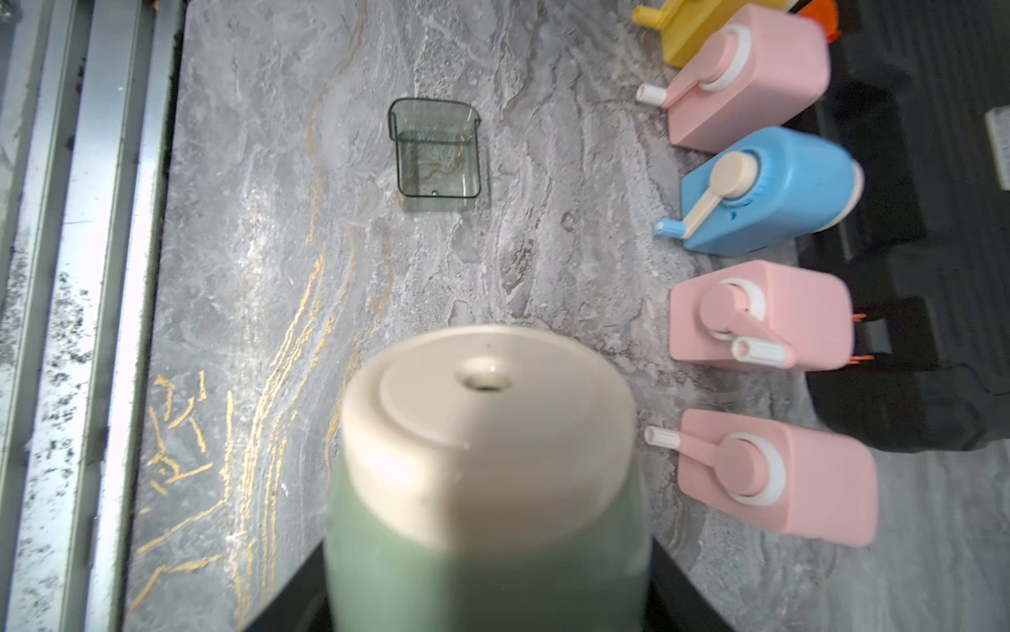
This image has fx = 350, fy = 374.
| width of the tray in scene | 5.6 centimetres. |
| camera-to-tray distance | 23.8 centimetres. |
